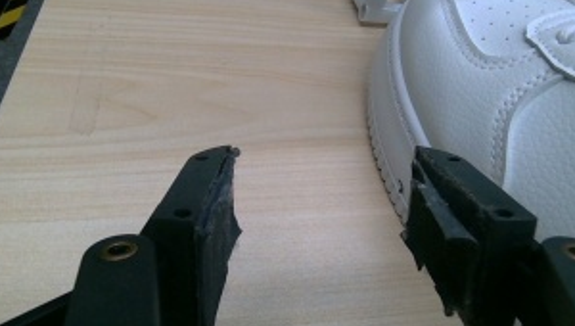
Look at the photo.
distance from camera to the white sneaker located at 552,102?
0.115 m.
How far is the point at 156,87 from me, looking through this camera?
0.184 m.
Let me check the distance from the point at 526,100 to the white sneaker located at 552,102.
0.007 m.
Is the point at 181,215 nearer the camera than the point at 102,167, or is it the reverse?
The point at 181,215.
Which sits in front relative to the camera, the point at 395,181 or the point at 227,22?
The point at 395,181.
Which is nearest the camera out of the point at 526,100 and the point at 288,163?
The point at 526,100.
